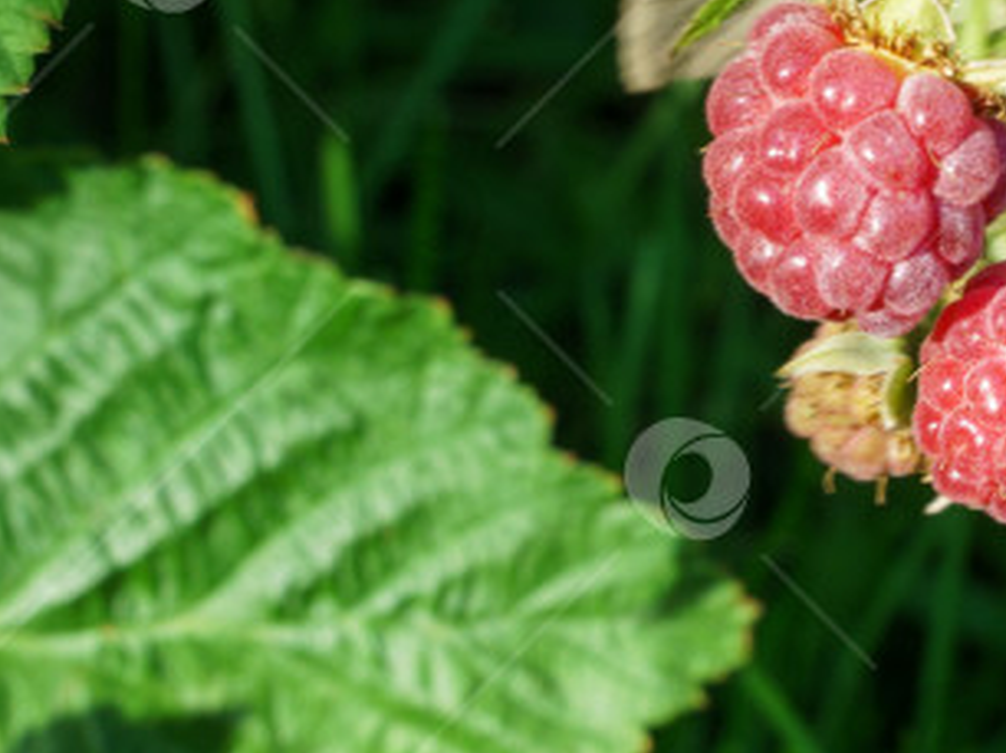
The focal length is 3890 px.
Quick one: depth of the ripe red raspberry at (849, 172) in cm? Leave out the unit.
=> 22.6
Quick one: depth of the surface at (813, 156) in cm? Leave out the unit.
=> 22.8
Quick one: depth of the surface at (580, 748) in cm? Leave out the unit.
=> 33.8
